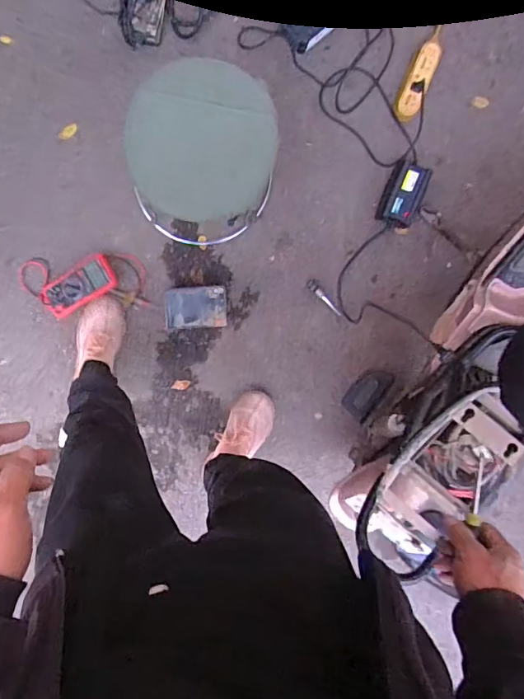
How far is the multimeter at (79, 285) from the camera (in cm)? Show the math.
Endpoints: (44, 305), (112, 267)
Real span ≈ 20.0 cm
Apparent span = √((112 − 44)² + (305 − 267)²) = 78 px
Focal length ≈ 480 px
Distance = focal length × real span ÷ apparent span = 480 × 20.0 ÷ 78 = 123.1 cm
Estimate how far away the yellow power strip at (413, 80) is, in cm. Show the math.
Endpoints: (434, 38), (400, 121)
Real span ≈ 20.8 cm
Apparent span = √((434 − 400)² + (121 − 38)²) = 90 px
Distance = focal length × real span ÷ apparent span = 480 × 20.8 ÷ 90 = 110.9 cm
